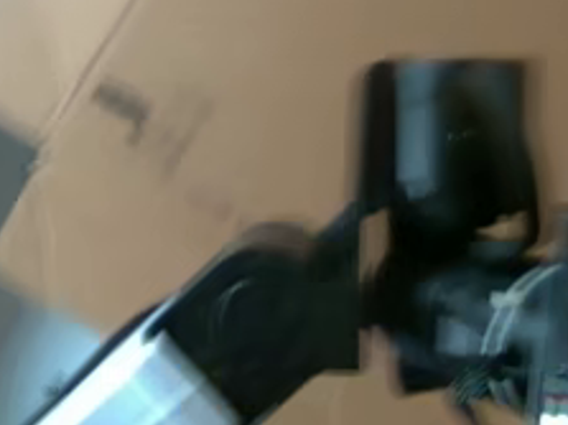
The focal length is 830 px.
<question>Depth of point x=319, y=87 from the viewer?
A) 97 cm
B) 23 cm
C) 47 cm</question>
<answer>A</answer>
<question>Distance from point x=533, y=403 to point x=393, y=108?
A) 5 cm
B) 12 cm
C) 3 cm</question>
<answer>B</answer>
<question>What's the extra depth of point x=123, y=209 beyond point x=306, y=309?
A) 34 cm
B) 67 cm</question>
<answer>B</answer>
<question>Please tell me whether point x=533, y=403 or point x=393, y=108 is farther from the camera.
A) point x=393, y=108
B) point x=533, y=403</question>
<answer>A</answer>
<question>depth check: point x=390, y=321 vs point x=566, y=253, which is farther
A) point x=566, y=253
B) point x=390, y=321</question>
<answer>B</answer>
